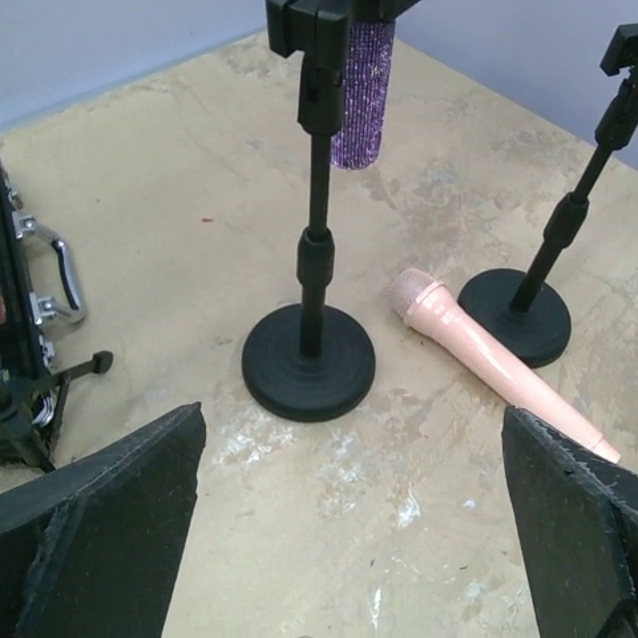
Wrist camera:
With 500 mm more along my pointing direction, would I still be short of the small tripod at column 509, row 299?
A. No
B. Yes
A.

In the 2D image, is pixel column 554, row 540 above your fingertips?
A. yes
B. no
B.

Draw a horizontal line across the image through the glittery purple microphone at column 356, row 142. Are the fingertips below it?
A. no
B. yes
B.

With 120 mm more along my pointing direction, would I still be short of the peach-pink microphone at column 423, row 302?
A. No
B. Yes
B.

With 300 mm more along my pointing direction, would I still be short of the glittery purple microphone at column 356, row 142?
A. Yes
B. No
B.

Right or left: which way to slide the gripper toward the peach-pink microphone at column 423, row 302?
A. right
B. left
A.

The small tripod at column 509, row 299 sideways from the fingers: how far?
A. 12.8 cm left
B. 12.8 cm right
B.

